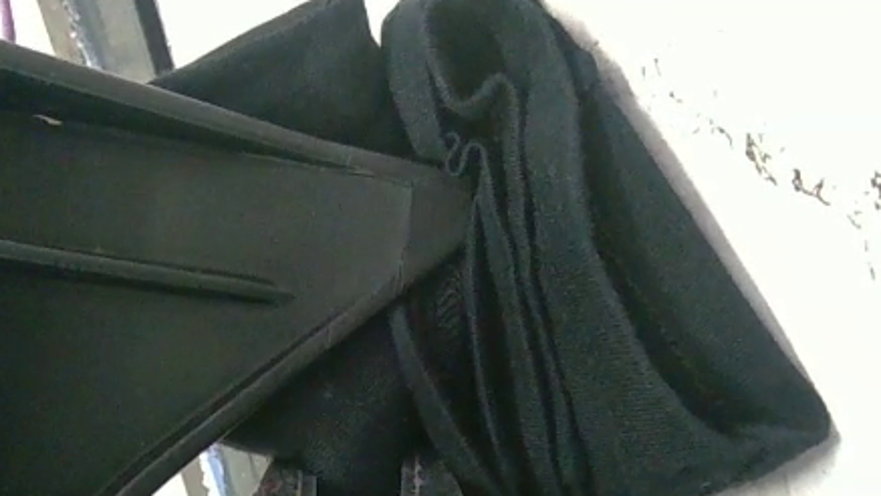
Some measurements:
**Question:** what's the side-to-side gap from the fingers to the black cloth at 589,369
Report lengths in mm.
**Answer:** 32 mm right

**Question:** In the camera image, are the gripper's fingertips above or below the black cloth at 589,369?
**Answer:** below

